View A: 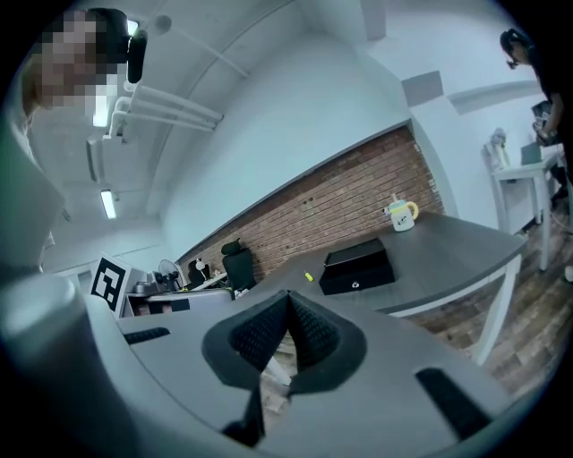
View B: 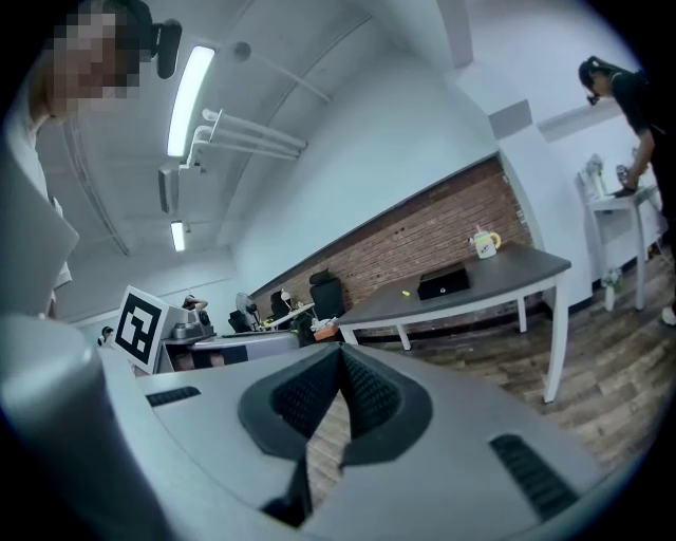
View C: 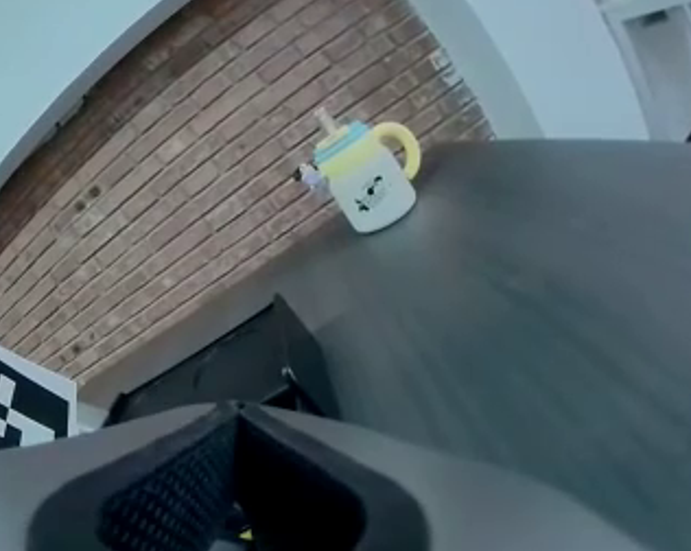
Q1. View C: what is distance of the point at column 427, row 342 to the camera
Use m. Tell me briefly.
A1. The camera is 0.29 meters from the point at column 427, row 342.

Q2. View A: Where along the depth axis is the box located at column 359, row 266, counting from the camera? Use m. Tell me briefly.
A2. Estimated at 0.46 meters.

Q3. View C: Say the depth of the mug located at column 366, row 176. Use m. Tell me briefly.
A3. 0.49 meters or so.

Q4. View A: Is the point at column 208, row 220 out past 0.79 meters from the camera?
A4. yes

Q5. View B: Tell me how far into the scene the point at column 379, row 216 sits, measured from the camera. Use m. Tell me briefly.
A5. Roughly 1.48 meters.

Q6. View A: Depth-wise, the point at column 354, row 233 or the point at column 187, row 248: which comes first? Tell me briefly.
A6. The point at column 354, row 233 is in front.

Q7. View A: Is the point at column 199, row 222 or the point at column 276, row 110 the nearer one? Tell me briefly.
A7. The point at column 276, row 110, by the look of it.

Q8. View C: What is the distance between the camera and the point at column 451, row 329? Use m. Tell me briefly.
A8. The camera is 0.29 meters from the point at column 451, row 329.

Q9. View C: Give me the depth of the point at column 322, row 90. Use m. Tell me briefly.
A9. 0.79 meters from the camera.

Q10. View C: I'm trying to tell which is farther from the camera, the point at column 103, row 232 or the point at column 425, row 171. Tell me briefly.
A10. It's the point at column 103, row 232.

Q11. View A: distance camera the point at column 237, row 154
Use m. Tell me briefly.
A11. I'd say 1.40 meters.

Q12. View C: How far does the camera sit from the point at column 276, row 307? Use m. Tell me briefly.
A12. Estimated at 0.31 meters.

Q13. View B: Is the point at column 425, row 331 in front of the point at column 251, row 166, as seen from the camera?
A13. yes

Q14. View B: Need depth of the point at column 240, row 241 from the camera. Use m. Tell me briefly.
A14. 3.63 meters from the camera.

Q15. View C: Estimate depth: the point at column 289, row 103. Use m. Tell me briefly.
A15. Roughly 0.79 meters.

